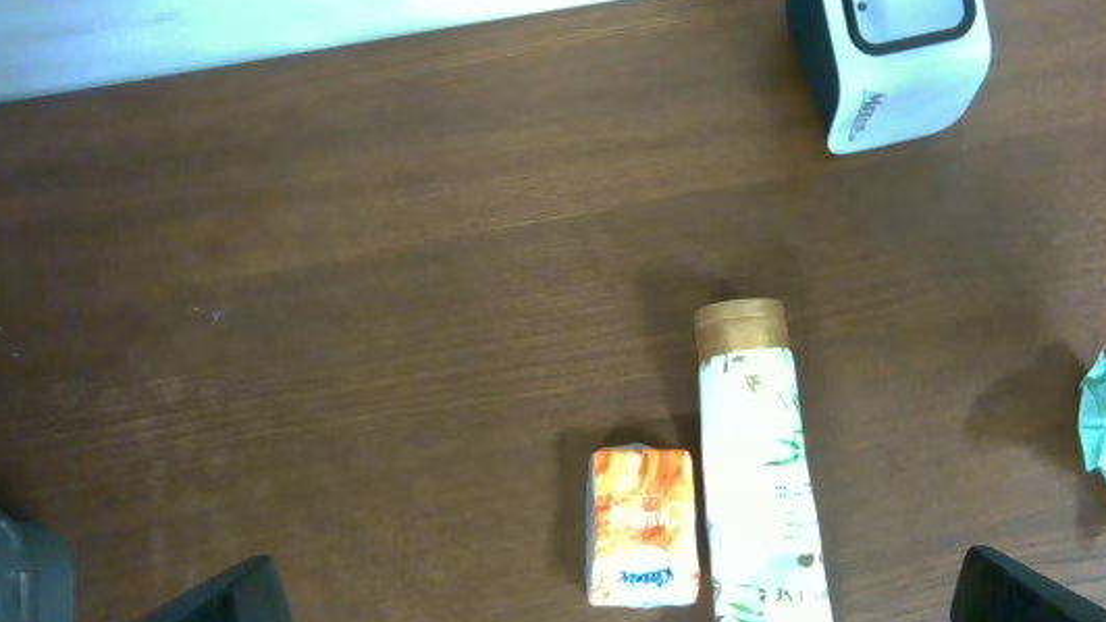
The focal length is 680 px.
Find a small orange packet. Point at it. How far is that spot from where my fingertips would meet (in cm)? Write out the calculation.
Where the fingertips would meet: at (618, 590), depth ≈ 9.5 cm
Small orange packet: at (645, 571), depth ≈ 33.3 cm
Ahead = object depth - fingertip depth = 33.3 - 9.5 = 23.8 cm
Right of the fingertips ≈ 1.1 cm
Down from the fingertips ≈ 7.5 cm
Straight-line distance = √(ahead² + right² + down²) = √(23.8² + 1.1² + 7.5²) = 25.0 cm
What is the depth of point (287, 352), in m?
0.38
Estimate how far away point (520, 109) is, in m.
0.43
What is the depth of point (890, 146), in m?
0.42
